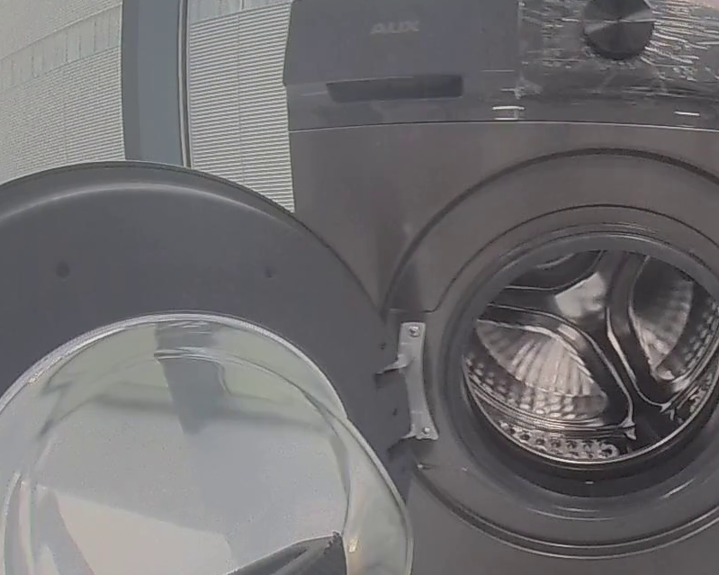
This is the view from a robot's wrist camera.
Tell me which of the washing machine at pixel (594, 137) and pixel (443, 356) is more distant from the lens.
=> Pixel (443, 356), I'd say.
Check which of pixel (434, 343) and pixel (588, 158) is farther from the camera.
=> I think pixel (434, 343).
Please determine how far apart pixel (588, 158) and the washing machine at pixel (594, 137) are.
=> About 0.8 in, straight-line.
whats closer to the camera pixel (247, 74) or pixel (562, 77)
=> Pixel (562, 77) is closest.
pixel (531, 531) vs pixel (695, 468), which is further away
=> My answer is pixel (531, 531).
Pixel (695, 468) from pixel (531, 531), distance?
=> Somewhere around 8.0 in.
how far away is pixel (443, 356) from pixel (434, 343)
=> Looks like 0.6 in.
